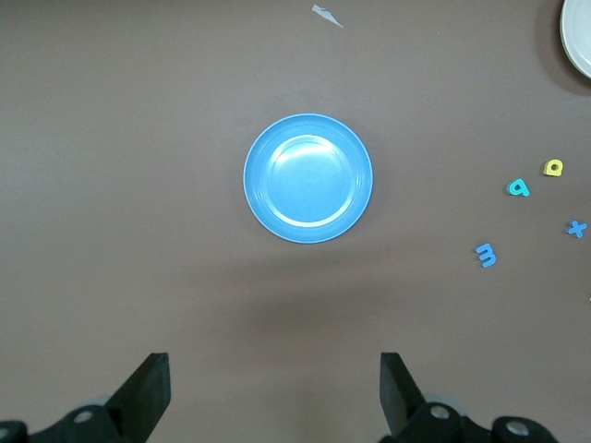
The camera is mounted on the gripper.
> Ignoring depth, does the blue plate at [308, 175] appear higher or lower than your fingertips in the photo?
higher
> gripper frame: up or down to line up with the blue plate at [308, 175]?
up
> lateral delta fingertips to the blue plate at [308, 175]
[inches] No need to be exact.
1 in to the right
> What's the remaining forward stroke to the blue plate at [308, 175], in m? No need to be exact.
0.41 m
